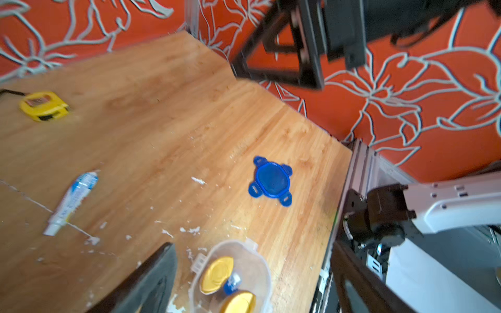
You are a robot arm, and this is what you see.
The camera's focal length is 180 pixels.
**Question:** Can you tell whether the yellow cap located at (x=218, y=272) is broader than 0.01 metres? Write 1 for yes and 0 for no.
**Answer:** 1

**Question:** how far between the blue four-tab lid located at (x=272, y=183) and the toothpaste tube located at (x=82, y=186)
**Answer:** around 0.342 metres

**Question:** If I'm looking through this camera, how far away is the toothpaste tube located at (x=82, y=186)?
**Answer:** around 0.283 metres

